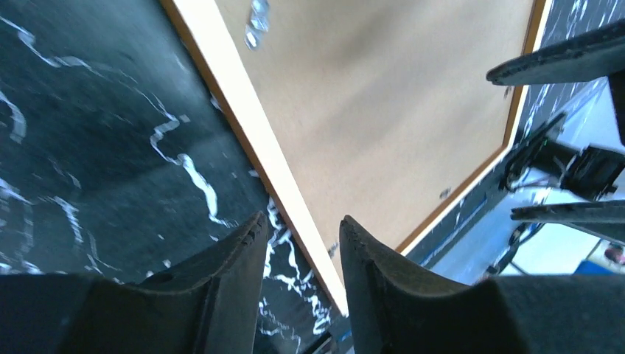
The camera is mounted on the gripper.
**How far away from the viewer does point (419,85) sit?
Options: 25.8 cm | 12.7 cm**
25.8 cm

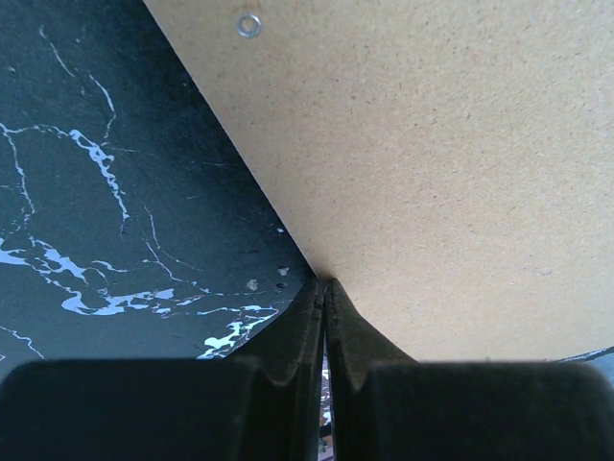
**How far away from the viewer does point (3,56) sit?
Options: 9.8 cm | 6.8 cm**
6.8 cm

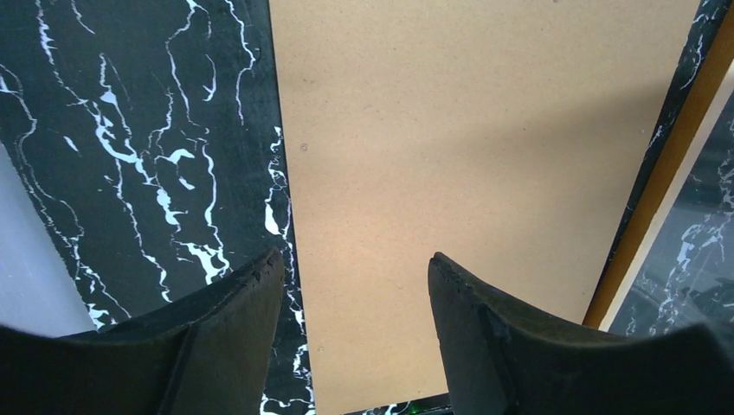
**How far away from the viewer does point (231,265) sit?
Options: 29.3 cm | 43.1 cm**
29.3 cm

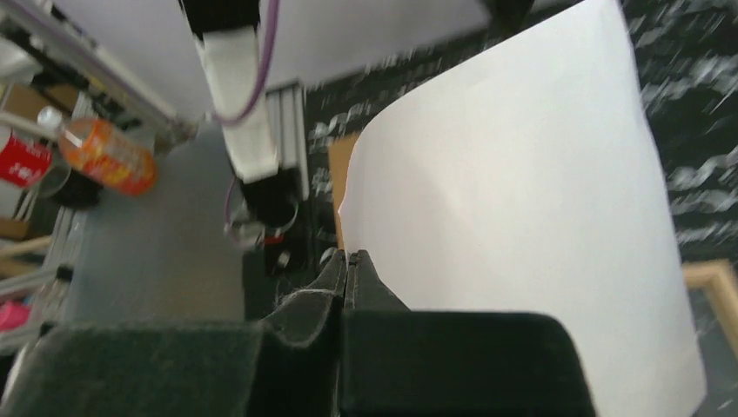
**How far away from the viewer does point (405,249) sit?
Options: 16.7 cm | 7.7 cm | 3.5 cm**
16.7 cm

